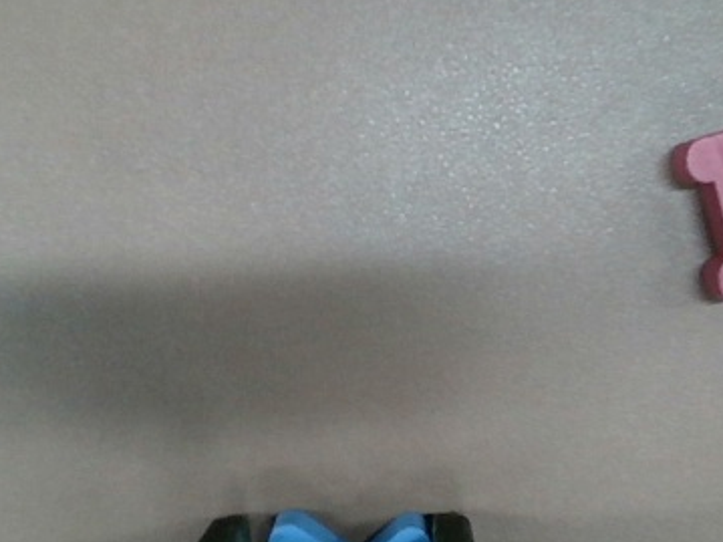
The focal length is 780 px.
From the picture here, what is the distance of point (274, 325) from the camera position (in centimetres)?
15.1

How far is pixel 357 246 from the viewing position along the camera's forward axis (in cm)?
15.0

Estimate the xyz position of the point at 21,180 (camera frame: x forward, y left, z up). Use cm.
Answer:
(15.0, 6.5, 1.7)

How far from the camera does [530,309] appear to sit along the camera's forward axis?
150 mm

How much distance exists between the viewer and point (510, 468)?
152 mm

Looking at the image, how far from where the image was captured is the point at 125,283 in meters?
0.151

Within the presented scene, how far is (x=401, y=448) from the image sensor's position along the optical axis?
0.500ft

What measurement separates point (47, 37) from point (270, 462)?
92 mm

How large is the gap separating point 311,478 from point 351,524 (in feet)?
0.040

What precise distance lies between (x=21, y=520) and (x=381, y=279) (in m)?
0.085

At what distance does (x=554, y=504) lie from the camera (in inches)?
6.00

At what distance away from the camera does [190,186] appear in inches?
5.91

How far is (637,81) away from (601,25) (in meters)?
0.013

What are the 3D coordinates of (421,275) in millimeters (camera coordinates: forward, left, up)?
(150, -12, -1)

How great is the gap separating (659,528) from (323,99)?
107mm

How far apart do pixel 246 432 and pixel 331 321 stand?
0.089 ft

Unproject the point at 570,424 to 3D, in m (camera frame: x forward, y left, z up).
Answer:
(0.151, -0.041, -0.030)

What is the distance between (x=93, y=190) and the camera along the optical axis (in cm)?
15.0
